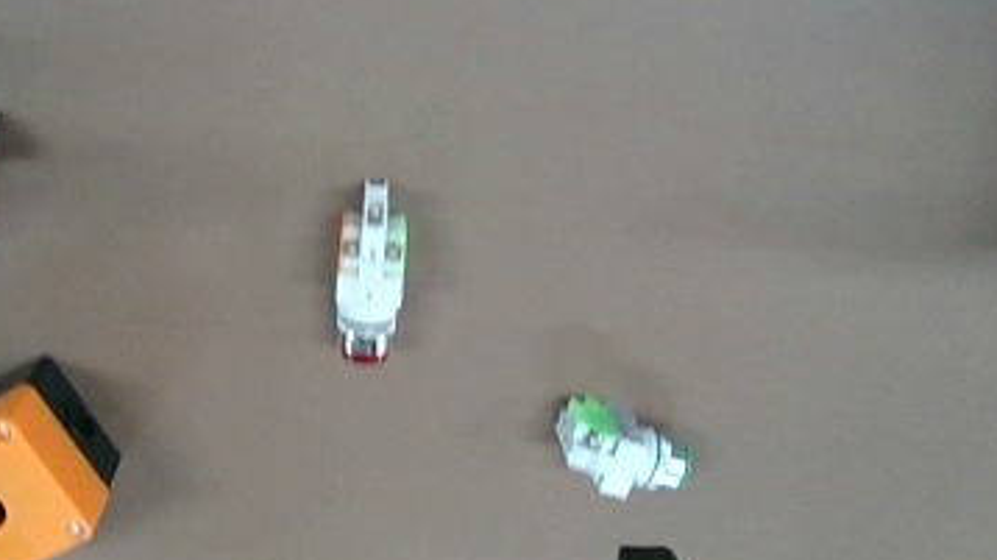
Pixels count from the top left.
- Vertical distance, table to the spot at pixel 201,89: 0.0 in
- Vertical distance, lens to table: 18.9 in
